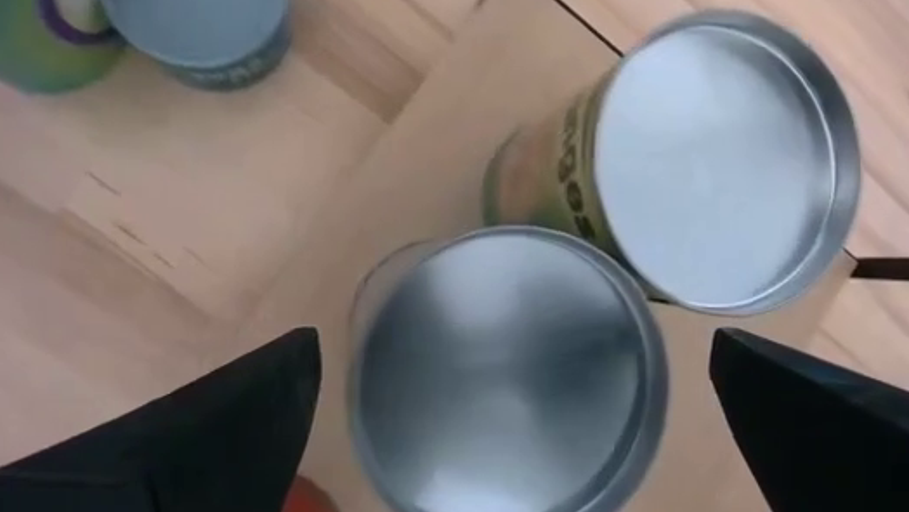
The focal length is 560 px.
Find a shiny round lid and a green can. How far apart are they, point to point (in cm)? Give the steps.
Shiny round lid: pixel (512, 360), depth ~ 11.5 cm
Green can: pixel (11, 7), depth ~ 16.5 cm
Offset across the image ~ 17.3 cm
Depth offset = 16.5 - 11.5 = 5.0 cm
Straight-line distance = sqrt(offset across the image**2 + depth offset**2) = sqrt(17.3**2 + 5.0**2) = 18.0 cm
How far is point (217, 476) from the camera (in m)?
0.07
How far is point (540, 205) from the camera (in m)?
0.15
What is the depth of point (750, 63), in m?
0.13
